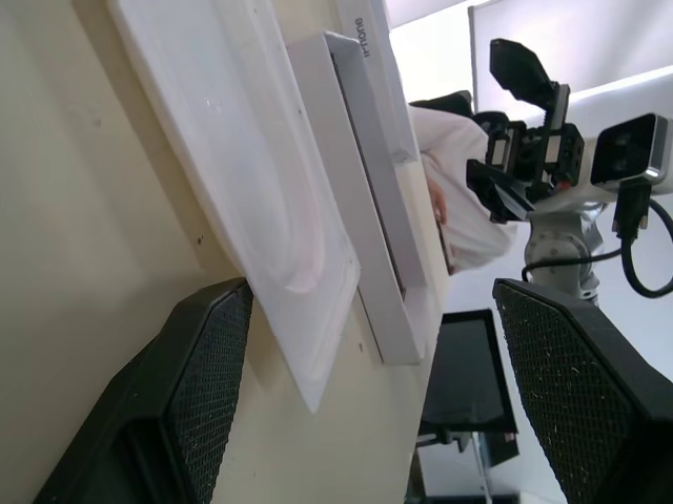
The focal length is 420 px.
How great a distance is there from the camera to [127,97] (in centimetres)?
9.1

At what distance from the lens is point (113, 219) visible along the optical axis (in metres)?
0.08

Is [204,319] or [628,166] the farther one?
[628,166]

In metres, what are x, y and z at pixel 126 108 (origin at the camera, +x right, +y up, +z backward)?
(-0.046, 0.032, -0.090)

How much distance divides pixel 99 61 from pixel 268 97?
68 mm

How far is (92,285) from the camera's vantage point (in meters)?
0.08

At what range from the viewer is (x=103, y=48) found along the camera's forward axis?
8.7 centimetres

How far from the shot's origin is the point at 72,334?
0.07 metres

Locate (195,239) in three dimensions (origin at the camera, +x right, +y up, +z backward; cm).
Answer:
(-3.4, 0.4, -10.1)

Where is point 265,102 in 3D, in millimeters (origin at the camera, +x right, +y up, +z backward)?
(-25, 54, -145)

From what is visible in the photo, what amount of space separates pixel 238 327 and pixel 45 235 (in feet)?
0.13

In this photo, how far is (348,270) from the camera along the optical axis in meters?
0.19

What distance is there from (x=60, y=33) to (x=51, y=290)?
51 millimetres

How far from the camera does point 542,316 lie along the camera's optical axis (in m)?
0.08

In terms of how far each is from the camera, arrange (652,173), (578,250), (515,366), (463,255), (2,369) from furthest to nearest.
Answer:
(463,255), (578,250), (652,173), (515,366), (2,369)

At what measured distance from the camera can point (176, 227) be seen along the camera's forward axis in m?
0.10

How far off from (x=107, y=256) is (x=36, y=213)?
15mm

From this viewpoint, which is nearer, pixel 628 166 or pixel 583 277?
pixel 628 166

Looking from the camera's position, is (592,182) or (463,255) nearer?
(592,182)

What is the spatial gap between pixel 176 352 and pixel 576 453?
0.219 feet

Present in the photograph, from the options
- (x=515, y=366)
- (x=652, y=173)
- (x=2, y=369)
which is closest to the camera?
(x=2, y=369)

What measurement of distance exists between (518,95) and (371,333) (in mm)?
196

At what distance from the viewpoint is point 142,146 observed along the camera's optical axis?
92 millimetres
